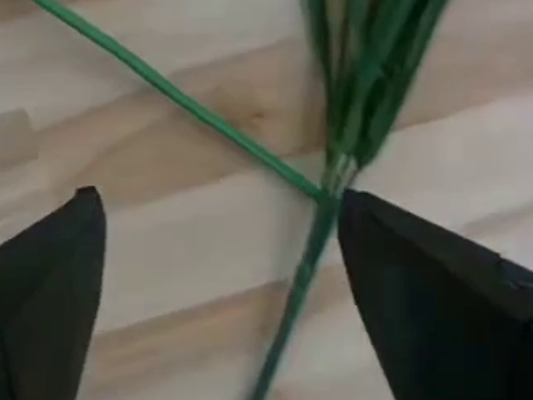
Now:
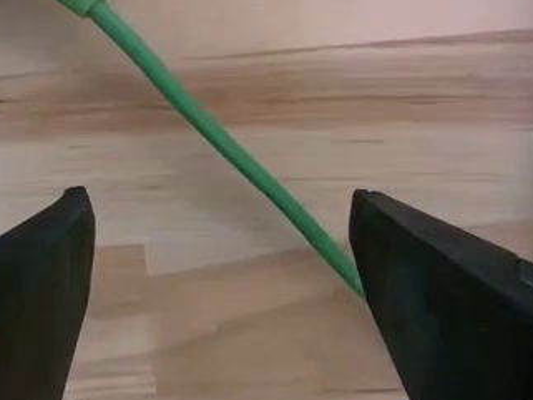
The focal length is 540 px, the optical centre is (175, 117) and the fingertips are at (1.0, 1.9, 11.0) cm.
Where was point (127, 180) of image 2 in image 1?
[3, 62]
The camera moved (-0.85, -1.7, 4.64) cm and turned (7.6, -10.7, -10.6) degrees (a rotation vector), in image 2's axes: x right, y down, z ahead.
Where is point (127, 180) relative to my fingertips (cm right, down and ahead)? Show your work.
In image 1: (3, 62)
Lens distortion: small
Corrected for the turn = (3, 62) rotated by (-7.6, 10.7, 10.6) degrees = (115, 114)
Disparity in y = 114 − 180 = -66 px
Pixels from centre = 114 − 117 = -3 px
Depth = (focal length × move down − pixels from centre × move ahead) / disparity = (540 × (-1.7) − (-3) × 4.64) / (-66) = (-918 − (-13.92)) / (-66) = -904.08 / (-66) = 13.7 cm
Right of the camera = (x − centre x) × depth / focal length = (127 − 175) × 13.7 / 540 = -1.2 cm
Down from the camera = (y − centre y) × depth / focal length = (180 − 117) × 13.7 / 540 = 1.6 cm
Offset = (right, down, depth) − fingertips = (-1.2, 1.6, 13.7) − (1.0, 1.9, 11.0) = (-2.2, -0.3, 2.7) cm
Between the fingers? no
